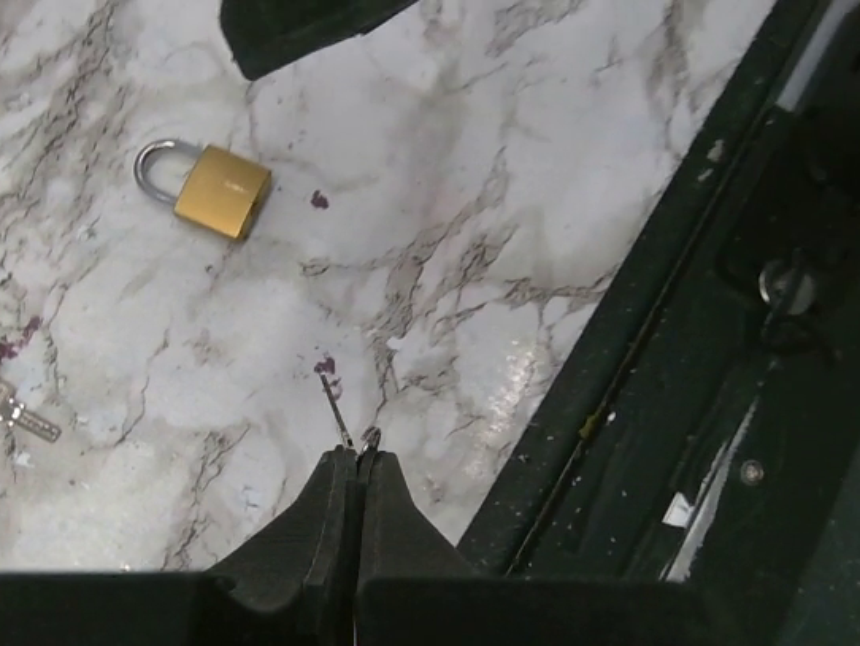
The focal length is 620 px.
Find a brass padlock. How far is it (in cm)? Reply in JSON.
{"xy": [224, 191], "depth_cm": 27.2}
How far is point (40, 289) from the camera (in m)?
0.267
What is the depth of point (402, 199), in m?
0.299
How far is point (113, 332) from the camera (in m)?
0.269
